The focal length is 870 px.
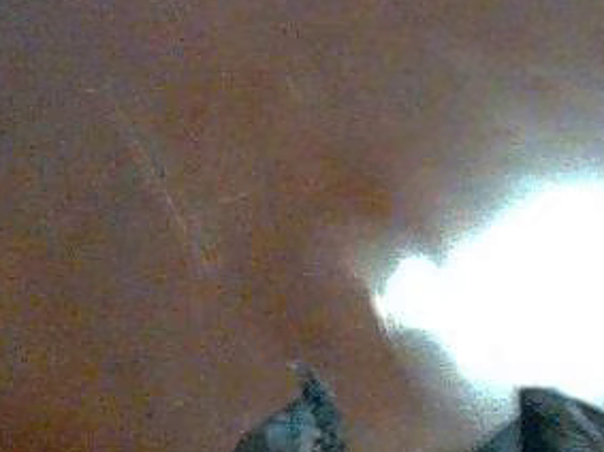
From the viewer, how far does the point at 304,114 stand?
14.8cm

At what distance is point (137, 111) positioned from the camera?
14.7 cm

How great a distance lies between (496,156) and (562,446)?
68 mm

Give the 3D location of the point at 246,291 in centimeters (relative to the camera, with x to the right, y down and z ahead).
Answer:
(-0.8, 1.0, 13.2)

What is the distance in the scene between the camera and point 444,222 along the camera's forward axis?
13.7 cm

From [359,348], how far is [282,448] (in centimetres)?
4.1

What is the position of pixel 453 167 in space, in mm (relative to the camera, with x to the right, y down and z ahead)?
(25, -10, 143)

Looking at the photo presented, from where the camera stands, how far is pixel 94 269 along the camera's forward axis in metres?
0.133

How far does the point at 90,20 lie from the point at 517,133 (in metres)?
0.076

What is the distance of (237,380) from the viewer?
12.4 centimetres

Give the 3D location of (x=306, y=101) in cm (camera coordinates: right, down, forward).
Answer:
(0.1, -2.1, 14.9)

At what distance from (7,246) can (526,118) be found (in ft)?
0.286

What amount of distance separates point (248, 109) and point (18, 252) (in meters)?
0.044

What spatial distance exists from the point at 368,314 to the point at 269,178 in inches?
1.15

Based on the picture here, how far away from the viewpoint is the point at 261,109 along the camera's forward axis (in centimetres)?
14.8

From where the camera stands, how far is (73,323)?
0.418 ft

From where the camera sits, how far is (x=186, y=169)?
0.143m

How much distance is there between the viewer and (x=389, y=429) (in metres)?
0.119
